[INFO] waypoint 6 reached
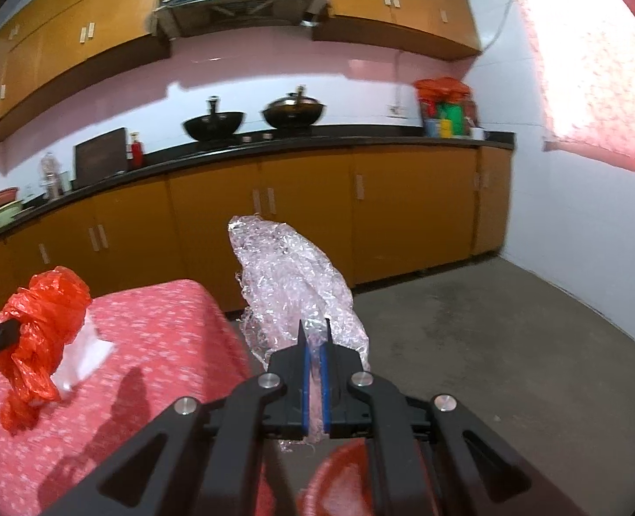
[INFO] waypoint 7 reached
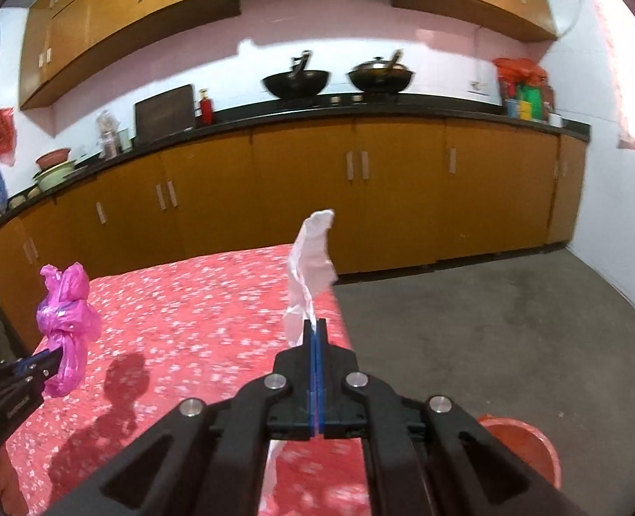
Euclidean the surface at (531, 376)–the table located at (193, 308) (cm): 102.1
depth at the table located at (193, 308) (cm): 36.8
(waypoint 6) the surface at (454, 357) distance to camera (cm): 88.5
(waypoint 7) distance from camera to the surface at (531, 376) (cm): 63.9
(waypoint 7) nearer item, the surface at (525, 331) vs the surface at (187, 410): surface at (187, 410)
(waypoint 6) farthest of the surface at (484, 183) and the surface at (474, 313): surface at (484, 183)
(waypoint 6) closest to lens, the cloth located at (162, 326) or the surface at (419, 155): cloth located at (162, 326)
